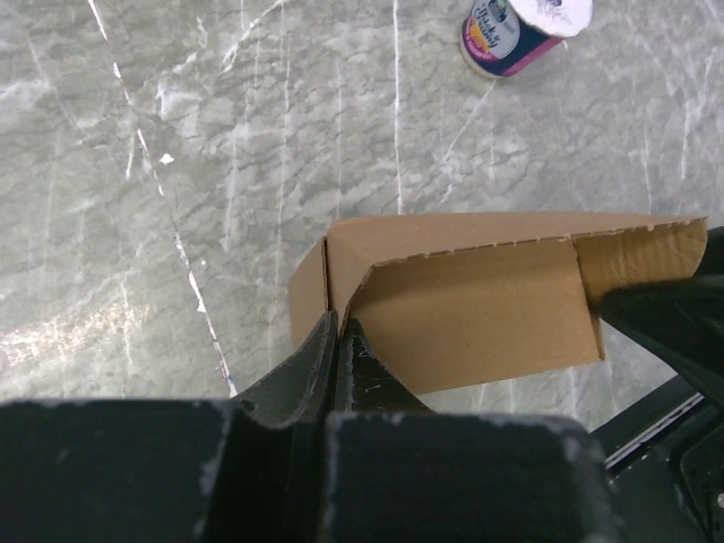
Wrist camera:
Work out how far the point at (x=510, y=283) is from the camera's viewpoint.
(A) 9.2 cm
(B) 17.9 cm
B
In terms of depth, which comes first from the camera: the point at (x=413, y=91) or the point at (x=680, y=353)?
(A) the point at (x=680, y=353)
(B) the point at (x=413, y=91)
A
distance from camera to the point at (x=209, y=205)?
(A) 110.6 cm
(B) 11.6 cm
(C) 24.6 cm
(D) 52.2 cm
C
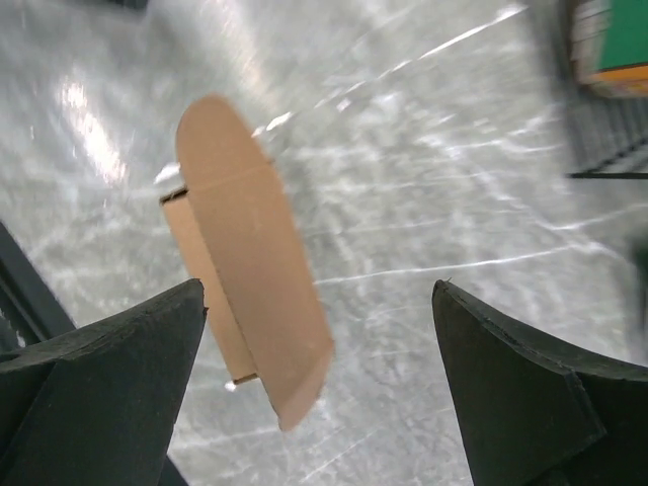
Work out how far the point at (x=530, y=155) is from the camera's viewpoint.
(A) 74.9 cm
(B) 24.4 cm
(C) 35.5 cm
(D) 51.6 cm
C
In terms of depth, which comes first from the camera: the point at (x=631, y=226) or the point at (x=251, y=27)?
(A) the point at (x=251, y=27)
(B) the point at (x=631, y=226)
A
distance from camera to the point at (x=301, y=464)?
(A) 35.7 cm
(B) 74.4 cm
A
